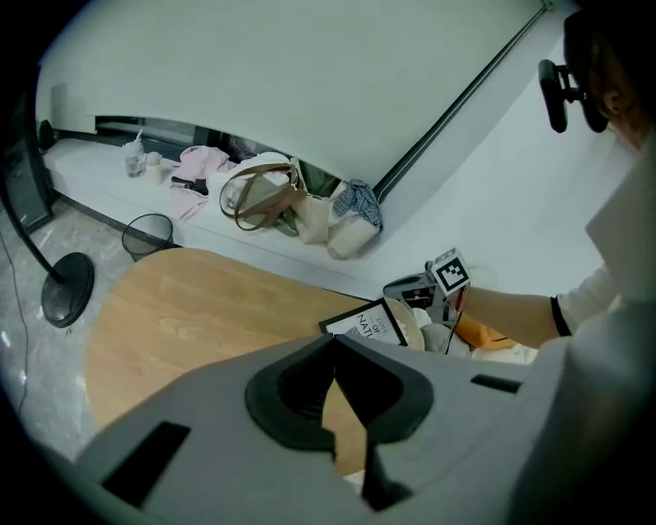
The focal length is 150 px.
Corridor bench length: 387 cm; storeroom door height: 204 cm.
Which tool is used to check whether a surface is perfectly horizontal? A spirit level
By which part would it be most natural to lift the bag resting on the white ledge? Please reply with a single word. Handles
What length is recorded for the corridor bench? 387 cm
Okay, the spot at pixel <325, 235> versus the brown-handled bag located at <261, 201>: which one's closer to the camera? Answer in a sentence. The brown-handled bag located at <261, 201> is nearer the lens.
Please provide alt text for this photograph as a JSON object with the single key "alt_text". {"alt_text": "Fisheye view of a rounded wooden table beside a white ledge holding bags and a pink cloth, with a person's arm reaching in from the right."}
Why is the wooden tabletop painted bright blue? The tabletop is not blue; it has a light tan wood finish.
